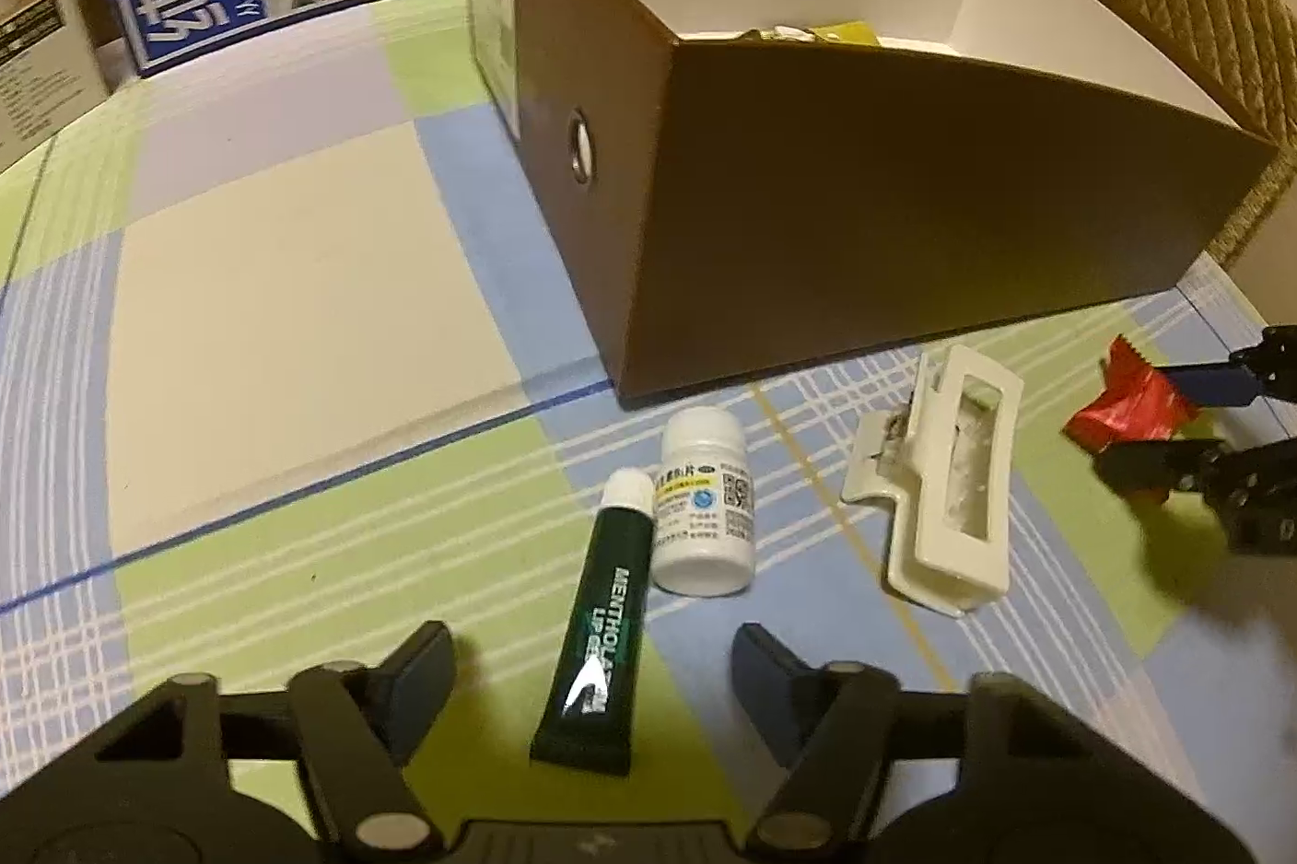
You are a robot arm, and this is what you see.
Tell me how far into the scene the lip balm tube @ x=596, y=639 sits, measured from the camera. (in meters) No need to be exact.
0.17 m

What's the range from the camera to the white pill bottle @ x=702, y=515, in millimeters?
171 mm

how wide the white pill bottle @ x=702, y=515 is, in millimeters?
27 mm

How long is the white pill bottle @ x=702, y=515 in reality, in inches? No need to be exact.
2 in

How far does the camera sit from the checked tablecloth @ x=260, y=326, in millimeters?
222 mm

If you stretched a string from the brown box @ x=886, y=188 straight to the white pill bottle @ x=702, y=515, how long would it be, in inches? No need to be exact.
4 in

